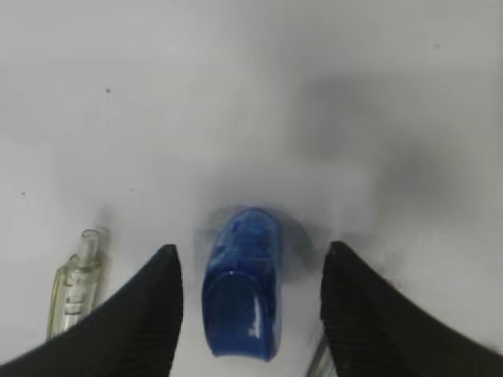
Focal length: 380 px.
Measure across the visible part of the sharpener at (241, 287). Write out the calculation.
Physical size: about 4.2 cm
Opposite edges: (240, 355), (244, 209)
Size in the image = sqrt((244 - 240)^2 + (355 - 209)^2) = 146 px
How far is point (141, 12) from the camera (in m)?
0.112
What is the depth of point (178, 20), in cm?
11.1
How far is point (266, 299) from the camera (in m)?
0.096
